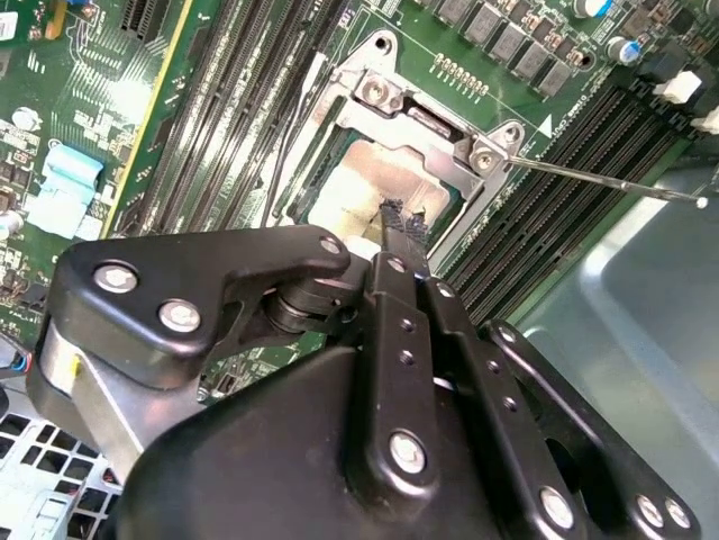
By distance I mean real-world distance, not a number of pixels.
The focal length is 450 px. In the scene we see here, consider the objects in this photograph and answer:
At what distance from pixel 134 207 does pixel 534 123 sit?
5.70 inches

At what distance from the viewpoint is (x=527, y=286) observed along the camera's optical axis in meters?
0.195

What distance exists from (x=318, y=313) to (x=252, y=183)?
0.243 ft

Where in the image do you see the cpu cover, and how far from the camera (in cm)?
[410, 106], 15.2 cm

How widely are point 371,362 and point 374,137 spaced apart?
0.096m

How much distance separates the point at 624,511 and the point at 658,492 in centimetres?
1.4

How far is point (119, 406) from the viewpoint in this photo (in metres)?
0.065

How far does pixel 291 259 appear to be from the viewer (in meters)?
0.100

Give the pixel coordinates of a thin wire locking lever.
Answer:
(608, 180)

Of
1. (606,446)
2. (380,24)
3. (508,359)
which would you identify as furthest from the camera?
(380,24)

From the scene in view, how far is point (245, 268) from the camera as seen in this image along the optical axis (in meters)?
0.089

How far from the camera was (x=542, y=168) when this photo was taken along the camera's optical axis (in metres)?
0.150

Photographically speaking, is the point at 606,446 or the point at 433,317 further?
the point at 433,317

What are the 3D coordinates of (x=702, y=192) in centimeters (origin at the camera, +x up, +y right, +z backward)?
(2.7, 12.6, -16.1)

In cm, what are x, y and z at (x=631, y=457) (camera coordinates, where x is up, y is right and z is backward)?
(-4.0, 5.7, -9.2)

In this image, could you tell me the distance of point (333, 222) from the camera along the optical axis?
0.552 ft

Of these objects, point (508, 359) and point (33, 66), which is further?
point (33, 66)

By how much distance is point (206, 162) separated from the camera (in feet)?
0.523

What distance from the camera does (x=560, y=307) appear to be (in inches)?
7.56
